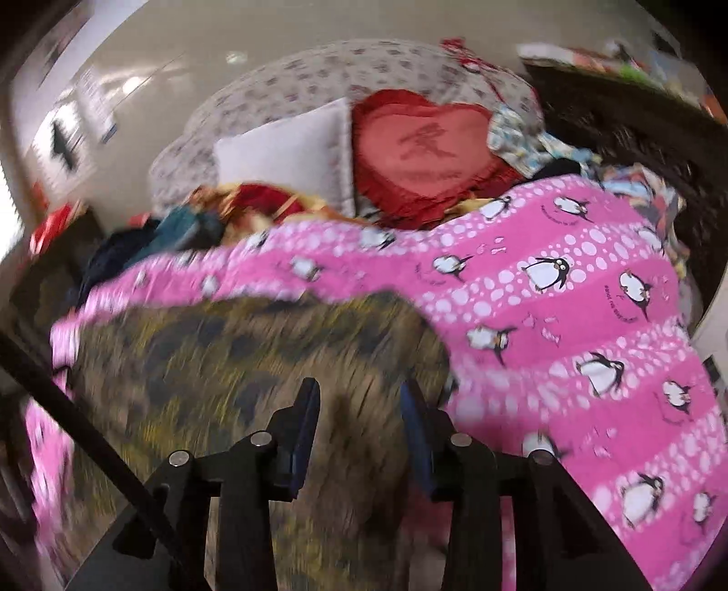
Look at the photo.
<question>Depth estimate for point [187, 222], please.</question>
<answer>0.553 metres</answer>
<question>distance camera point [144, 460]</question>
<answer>0.175 metres</answer>
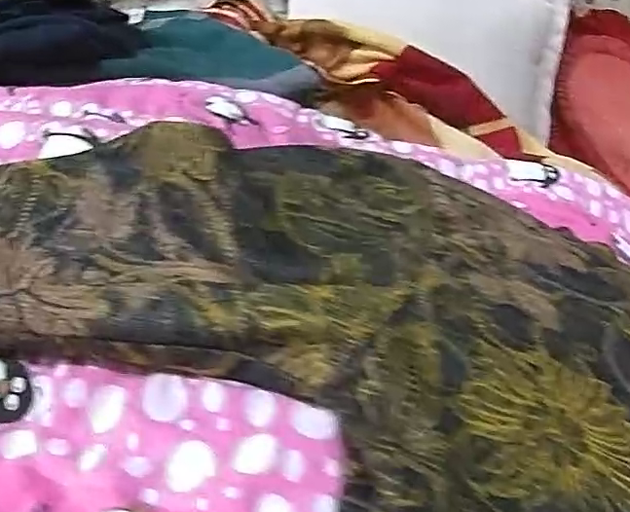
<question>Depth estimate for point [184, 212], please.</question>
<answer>0.269 metres</answer>
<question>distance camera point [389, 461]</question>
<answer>0.188 metres</answer>
